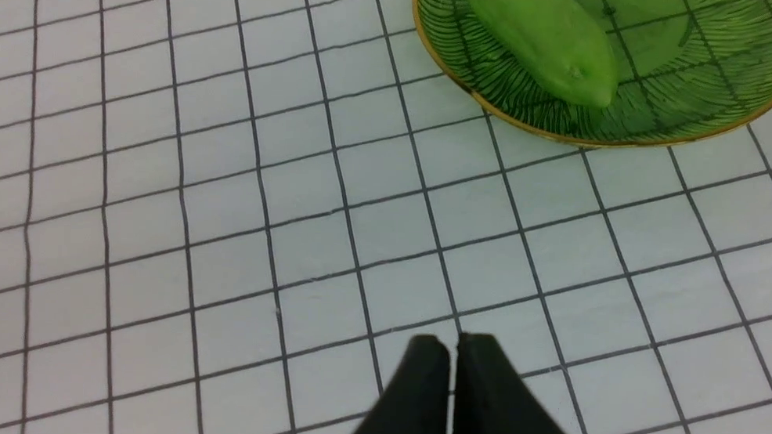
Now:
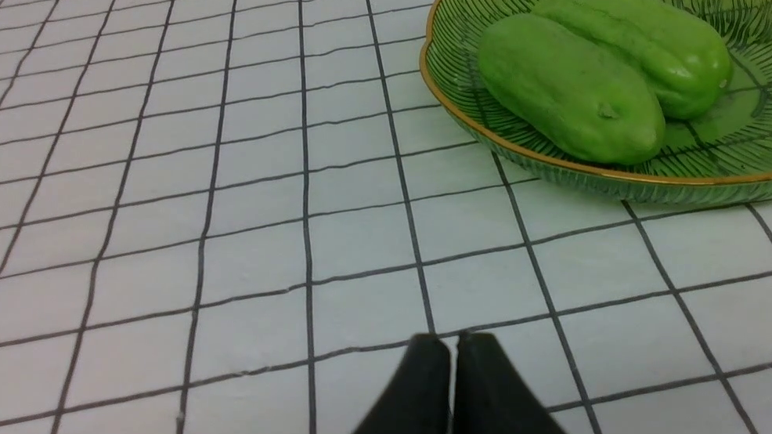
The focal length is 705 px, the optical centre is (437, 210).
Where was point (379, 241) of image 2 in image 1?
[393, 174]
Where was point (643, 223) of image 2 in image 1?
[587, 154]
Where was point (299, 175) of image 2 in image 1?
[320, 104]
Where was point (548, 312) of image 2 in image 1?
[517, 231]
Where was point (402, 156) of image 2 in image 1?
[402, 84]
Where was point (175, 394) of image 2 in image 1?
[269, 297]
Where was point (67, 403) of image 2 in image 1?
[196, 306]
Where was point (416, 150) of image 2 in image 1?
[413, 77]
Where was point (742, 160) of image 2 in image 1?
[665, 93]
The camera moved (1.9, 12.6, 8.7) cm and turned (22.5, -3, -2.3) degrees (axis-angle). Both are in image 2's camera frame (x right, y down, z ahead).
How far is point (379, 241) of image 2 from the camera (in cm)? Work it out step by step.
In image 1: (393, 174)
Lens distortion: small
Without the rotation = (393, 174) rotated by (-22.5, 3, 2.3) degrees = (425, 459)
Parallax in y = 459 - 241 = 218 px
Pixels from centre = 459 - 210 = 249 px
Depth = (focal length × move down - pixels from centre × move ahead) / parallax = (705 × 12.6 - 249 × 8.7) / 218 = (8883 - 2166.3) / 218 = 6716.7 / 218 = 30.8 cm
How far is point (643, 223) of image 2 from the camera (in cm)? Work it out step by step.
In image 1: (587, 154)
Lens distortion: small
Without the rotation = (587, 154) rotated by (-22.5, 3, 2.3) degrees = (632, 447)
Parallax in y = 447 - 223 = 224 px
Pixels from centre = 447 - 210 = 237 px
Depth = (focal length × move down - pixels from centre × move ahead) / parallax = (705 × 12.6 - 237 × 8.7) / 224 = (8883 - 2061.9) / 224 = 6821.1 / 224 = 30.5 cm
